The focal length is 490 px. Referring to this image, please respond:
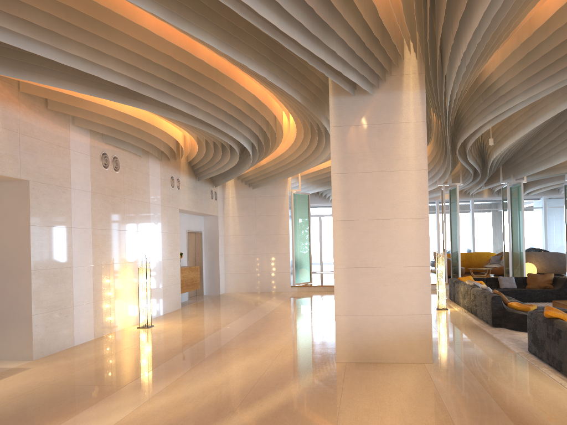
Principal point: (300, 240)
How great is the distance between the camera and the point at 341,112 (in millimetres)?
6490

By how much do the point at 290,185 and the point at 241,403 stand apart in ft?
40.6

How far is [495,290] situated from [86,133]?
7916mm

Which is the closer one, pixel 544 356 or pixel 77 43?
pixel 77 43

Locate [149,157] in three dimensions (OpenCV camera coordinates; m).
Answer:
(-3.42, -1.89, 11.14)

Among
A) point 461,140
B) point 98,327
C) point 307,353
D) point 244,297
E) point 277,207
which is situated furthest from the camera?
point 277,207

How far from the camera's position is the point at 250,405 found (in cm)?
484

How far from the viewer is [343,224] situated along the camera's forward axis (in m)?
6.48

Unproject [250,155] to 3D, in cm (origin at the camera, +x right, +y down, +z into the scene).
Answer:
(-116, -197, 1132)

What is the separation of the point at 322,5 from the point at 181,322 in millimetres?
7443

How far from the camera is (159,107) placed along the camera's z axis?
7.03 m

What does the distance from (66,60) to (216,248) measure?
37.3 ft

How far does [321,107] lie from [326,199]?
14623 millimetres

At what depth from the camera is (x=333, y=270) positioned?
936 inches

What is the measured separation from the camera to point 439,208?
2313 cm

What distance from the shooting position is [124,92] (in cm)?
651

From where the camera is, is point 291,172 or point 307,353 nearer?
point 307,353

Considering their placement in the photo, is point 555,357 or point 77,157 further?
point 77,157

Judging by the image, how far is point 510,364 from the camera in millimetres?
6168

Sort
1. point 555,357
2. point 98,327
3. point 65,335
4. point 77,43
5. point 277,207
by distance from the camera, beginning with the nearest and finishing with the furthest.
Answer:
point 77,43 → point 555,357 → point 65,335 → point 98,327 → point 277,207

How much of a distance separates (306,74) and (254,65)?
1130 mm

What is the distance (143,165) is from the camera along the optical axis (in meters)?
10.8

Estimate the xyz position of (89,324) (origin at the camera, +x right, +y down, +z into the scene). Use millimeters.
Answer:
(-3667, 1455, 8530)
